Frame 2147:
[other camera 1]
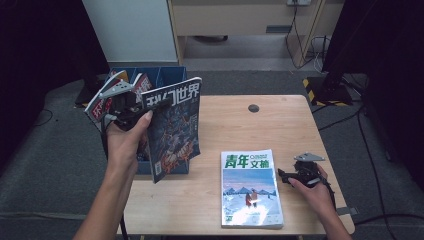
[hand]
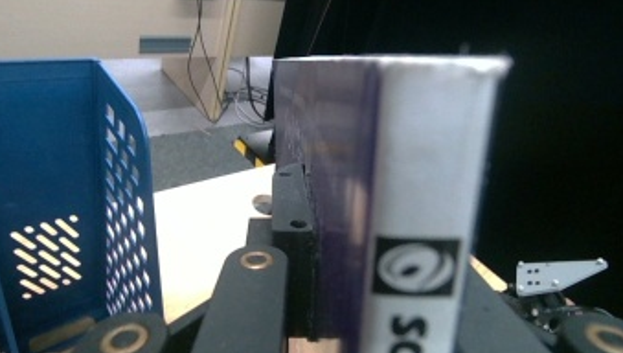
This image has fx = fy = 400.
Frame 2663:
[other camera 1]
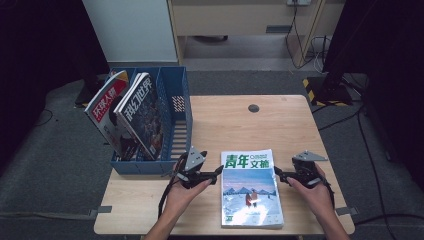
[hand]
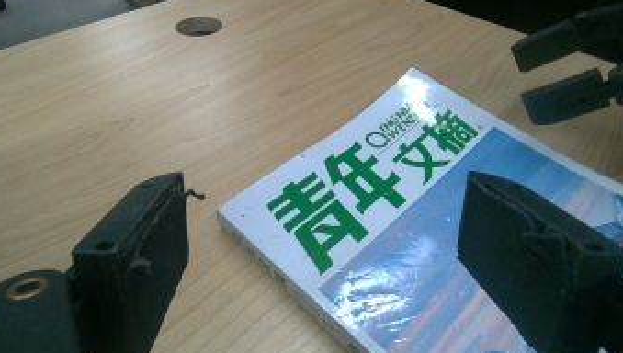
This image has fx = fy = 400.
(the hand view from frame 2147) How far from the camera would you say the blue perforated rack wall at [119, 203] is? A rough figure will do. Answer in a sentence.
The blue perforated rack wall at [119, 203] has a depth from the camera of 28 cm.

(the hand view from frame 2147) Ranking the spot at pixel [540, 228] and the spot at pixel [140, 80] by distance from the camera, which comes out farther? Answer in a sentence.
Of the pair the spot at pixel [540, 228] and the spot at pixel [140, 80], the one farther out is the spot at pixel [140, 80].

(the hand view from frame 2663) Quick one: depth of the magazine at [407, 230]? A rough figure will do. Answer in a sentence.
Measured from the camera, the magazine at [407, 230] is 22 cm away.

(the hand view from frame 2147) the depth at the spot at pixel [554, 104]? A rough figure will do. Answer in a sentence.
The distance between the lens and the spot at pixel [554, 104] is 118 cm.

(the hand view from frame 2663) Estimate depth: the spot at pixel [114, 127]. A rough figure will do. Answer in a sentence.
In camera coordinates, the spot at pixel [114, 127] has a depth of 29 cm.

